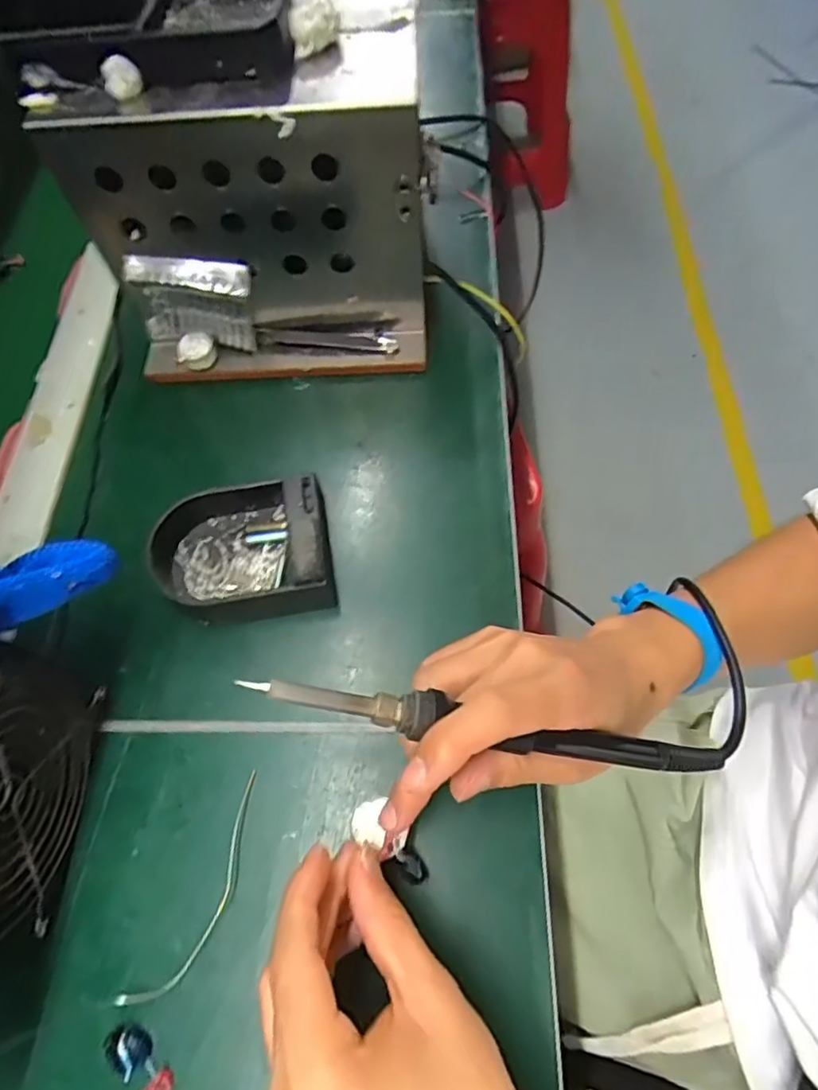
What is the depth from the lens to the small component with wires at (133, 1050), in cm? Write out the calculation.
Edges: (126, 1022), (126, 1085)
Real span across the view ≈ 2.7 cm
Span in the image = 1085 − 1022 = 63 px
Focal length ≈ 600 px
Depth = focal length × real span / span in the image = 600 × 2.7 / 63 = 25.7 cm
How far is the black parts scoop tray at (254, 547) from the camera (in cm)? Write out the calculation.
Edges: (148, 566), (329, 539)
Real span across the view ≈ 10.6 cm
Span in the image = √((329 − 148)² + (566 − 539)²) = 183 px
Depth = focal length × real span / span in the image = 600 × 10.6 / 183 = 34.8 cm
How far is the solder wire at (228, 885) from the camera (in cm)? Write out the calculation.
Edges: (255, 775), (114, 1006)
Real span across the view ≈ 13.0 cm
Span in the image = √((255 − 114)² + (1006 − 775)²) = 271 px
Depth = focal length × real span / span in the image = 600 × 13.0 / 271 = 28.8 cm
